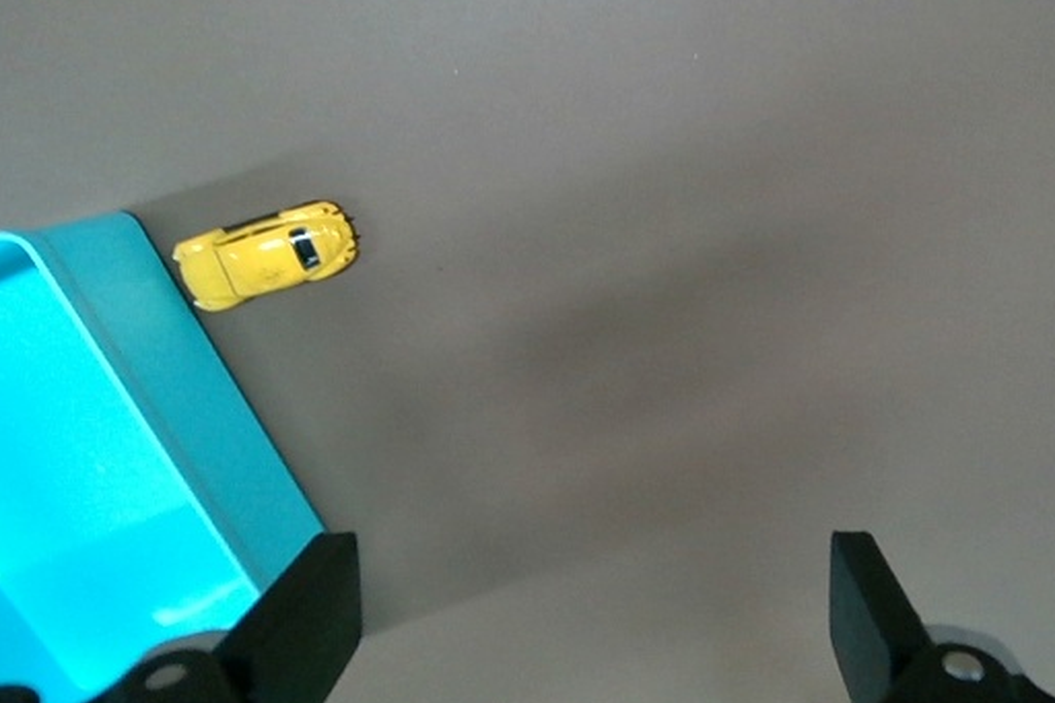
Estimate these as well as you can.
I'd like the real length of the yellow beetle car, please. Measure in m. Return JSON. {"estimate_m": 0.104}
Hey, how wide's the yellow beetle car, in m? Return JSON. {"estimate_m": 0.045}
Next, the distance between the turquoise bin near (143, 508) and the yellow beetle car near (266, 254). Measure in m. Return JSON. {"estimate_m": 0.224}
